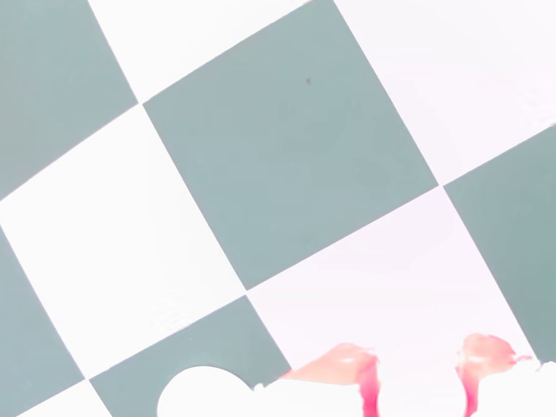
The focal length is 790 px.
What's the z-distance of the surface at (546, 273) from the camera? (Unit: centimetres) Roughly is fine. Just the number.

13

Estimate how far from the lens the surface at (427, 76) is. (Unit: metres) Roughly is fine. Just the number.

0.13

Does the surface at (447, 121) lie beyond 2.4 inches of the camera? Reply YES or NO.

YES

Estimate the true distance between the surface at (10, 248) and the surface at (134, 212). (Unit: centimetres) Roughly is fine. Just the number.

3

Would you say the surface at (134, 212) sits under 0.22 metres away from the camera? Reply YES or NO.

YES

